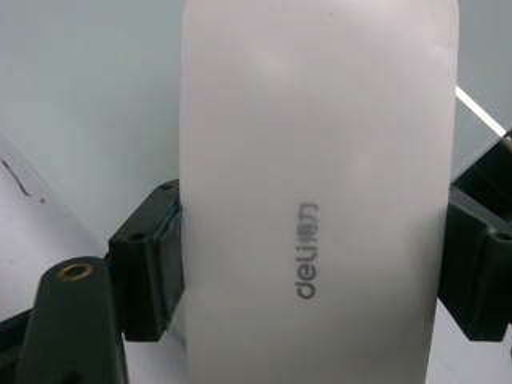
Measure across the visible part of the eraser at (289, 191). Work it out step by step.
Actual size: about 6.4 cm
Opposite edges: (181, 191), (448, 191)
Size in pixels = 448 - 181 = 267 px
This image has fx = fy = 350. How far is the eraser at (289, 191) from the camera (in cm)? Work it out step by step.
Depth = focal length * actual size / size in pixels = 350 * 6.4 / 267 = 8.4 cm
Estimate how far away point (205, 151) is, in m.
0.084
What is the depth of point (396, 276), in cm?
8.5
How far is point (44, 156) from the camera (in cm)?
15.8
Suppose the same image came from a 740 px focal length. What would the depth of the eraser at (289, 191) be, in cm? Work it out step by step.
Depth = focal length * actual size / size in pixels = 740 * 6.4 / 267 = 17.7 cm
